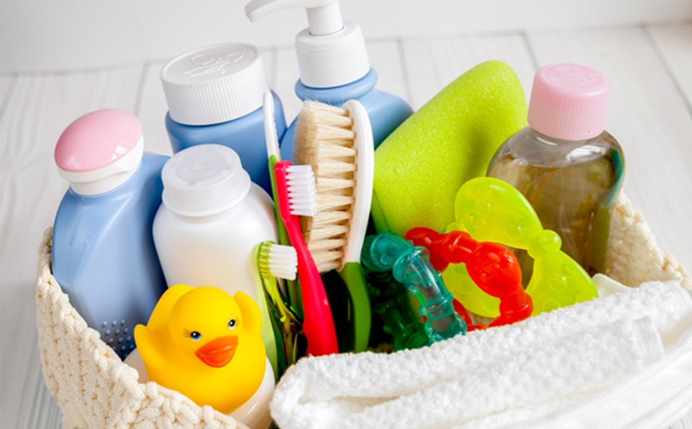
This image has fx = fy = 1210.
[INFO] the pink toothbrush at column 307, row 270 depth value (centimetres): 63.7
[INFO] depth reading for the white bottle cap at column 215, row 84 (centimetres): 67.2
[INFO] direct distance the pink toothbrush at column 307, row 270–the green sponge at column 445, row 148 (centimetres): 12.0
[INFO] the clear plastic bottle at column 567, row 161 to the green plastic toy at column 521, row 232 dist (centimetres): 5.4
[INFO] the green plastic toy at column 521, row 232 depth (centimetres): 64.3
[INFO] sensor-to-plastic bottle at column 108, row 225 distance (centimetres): 62.9
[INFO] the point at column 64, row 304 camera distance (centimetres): 61.6
